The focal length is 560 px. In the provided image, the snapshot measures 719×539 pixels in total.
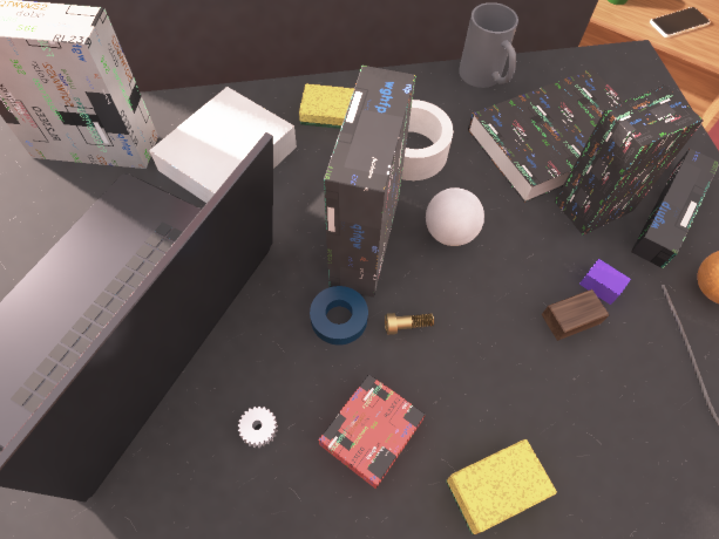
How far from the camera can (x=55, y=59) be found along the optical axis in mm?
617

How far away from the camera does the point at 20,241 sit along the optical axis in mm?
712

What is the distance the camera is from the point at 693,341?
2.186ft

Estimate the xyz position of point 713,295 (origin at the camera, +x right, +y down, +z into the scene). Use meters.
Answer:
(0.423, 0.032, 0.665)

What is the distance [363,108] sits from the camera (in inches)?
21.60

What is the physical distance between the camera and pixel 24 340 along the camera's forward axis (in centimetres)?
63.5

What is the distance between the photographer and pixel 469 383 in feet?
2.081

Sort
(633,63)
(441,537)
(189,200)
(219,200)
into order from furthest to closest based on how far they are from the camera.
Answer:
(633,63) → (189,200) → (441,537) → (219,200)

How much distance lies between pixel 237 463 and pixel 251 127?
1.426 ft

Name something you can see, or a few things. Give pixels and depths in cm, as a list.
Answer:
- mug (489,46): 80.2 cm
- ball (454,217): 66.7 cm
- box (625,157): 61.5 cm

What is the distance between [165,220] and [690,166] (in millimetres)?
699

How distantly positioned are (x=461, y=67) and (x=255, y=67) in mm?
420

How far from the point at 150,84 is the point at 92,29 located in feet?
1.581

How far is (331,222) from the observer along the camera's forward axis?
1.843ft

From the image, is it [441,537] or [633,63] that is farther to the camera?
[633,63]

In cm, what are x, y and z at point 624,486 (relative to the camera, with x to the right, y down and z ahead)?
(27.8, 22.8, 58.3)

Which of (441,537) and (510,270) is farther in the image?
(510,270)

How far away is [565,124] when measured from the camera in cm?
78.6
